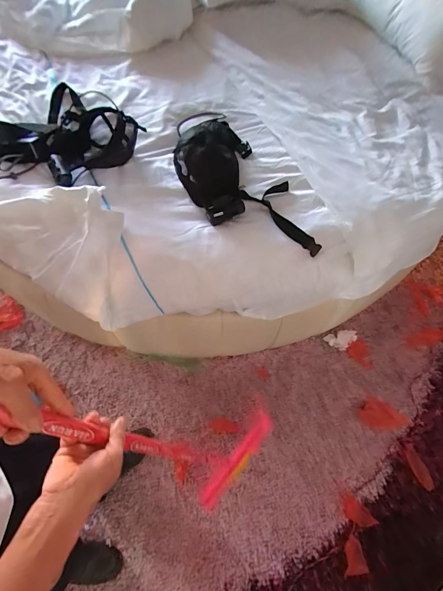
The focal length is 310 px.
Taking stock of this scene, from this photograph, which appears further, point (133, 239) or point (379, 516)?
point (379, 516)

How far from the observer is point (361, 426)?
1.098 meters

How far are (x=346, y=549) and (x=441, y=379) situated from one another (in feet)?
2.251

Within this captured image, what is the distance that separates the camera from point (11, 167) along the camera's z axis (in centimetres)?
90.0

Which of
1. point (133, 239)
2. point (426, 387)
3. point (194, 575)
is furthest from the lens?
point (426, 387)

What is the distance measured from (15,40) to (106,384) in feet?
4.211

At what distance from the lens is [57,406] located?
1.110 ft

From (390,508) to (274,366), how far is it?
567 millimetres

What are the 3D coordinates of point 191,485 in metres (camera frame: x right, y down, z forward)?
(-0.098, 0.618, 1.014)

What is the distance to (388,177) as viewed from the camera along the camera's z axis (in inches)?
34.45

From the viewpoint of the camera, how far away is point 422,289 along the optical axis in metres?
1.343

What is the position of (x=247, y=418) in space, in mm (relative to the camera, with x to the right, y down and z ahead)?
(94, 440, 1117)

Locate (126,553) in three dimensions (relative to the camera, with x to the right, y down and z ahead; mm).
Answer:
(-285, 772, 934)

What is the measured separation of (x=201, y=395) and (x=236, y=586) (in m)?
0.544

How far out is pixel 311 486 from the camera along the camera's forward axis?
102.8 centimetres

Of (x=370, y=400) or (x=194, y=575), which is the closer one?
(x=194, y=575)

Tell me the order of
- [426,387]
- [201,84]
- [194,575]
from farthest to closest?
[426,387] → [201,84] → [194,575]

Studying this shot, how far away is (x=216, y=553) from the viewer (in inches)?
36.92

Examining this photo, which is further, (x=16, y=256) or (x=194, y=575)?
(x=194, y=575)

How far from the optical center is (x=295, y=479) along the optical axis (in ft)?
3.409

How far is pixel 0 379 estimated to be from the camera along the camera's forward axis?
269 millimetres

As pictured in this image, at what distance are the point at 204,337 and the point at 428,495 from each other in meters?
0.887

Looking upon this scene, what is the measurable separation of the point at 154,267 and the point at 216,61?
75.5cm
